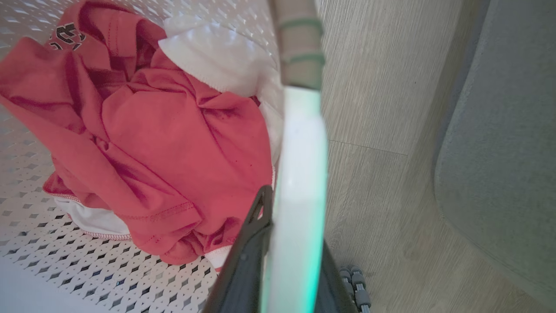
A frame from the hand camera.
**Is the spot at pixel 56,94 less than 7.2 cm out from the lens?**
no

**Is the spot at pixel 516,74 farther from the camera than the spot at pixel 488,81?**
no

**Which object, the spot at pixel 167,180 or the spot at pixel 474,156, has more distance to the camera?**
the spot at pixel 474,156

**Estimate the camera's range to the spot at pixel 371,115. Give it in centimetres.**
36.9 cm

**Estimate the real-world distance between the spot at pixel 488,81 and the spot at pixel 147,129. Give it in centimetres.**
31.6 cm

